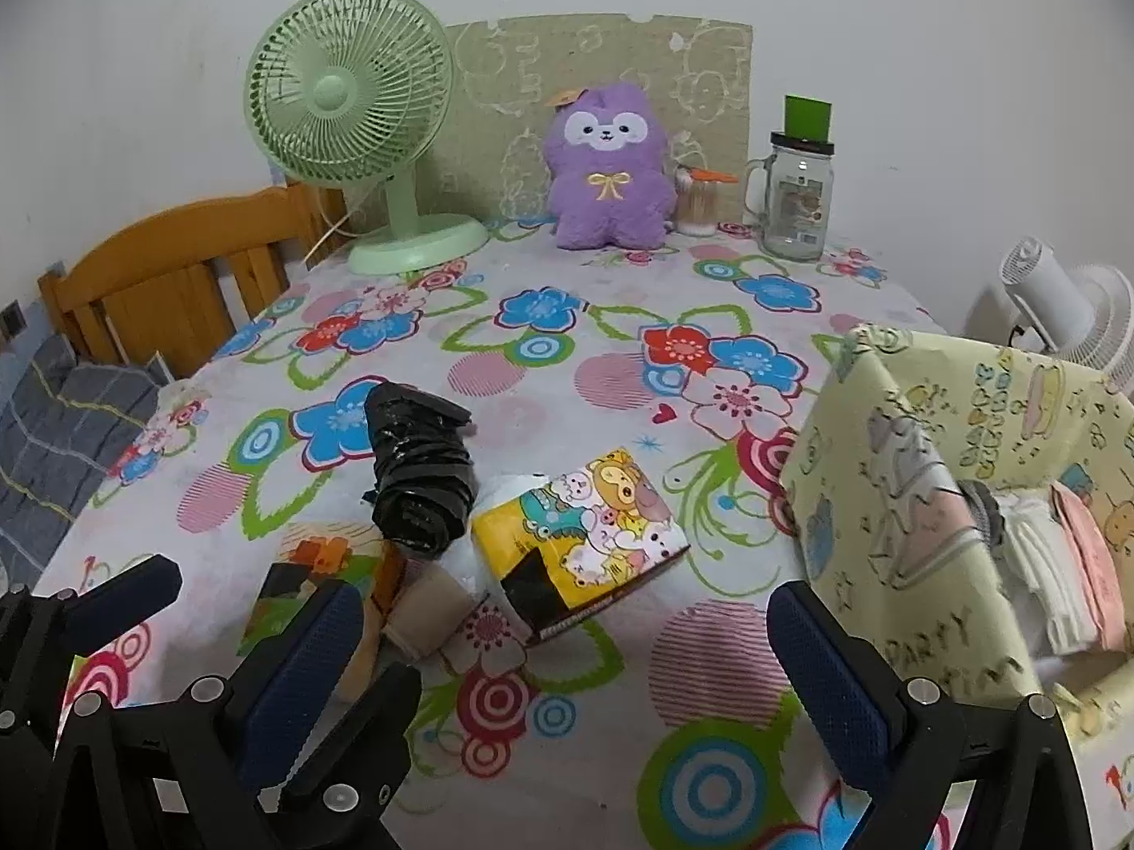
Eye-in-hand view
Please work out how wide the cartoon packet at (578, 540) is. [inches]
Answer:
2.0in
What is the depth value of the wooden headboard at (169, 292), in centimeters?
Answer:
66.1cm
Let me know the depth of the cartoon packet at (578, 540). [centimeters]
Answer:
17.9cm
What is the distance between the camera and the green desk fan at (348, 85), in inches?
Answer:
12.4in
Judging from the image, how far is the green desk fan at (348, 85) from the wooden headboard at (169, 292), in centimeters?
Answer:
64.1cm
